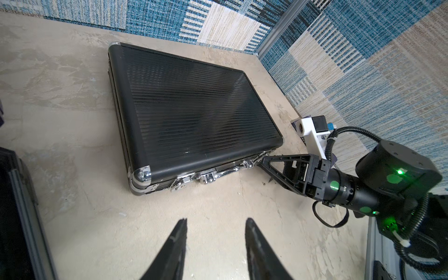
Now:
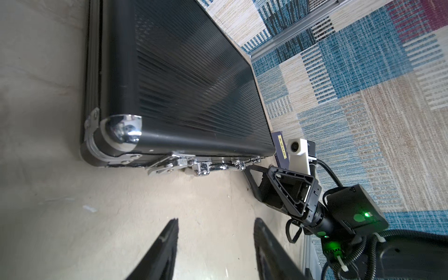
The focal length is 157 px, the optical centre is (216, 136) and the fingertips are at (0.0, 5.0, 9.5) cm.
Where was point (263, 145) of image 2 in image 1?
[267, 140]
